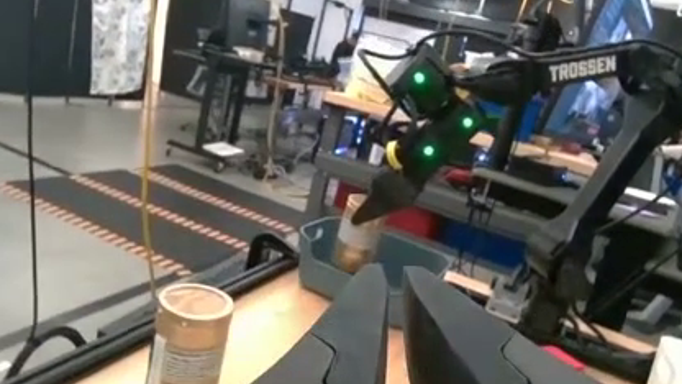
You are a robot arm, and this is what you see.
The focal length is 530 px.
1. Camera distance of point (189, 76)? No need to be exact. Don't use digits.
eighteen feet
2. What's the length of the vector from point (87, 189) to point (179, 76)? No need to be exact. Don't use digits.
nine feet
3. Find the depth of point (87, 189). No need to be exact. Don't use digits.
eleven feet
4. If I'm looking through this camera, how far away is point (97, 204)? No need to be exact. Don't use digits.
ten feet
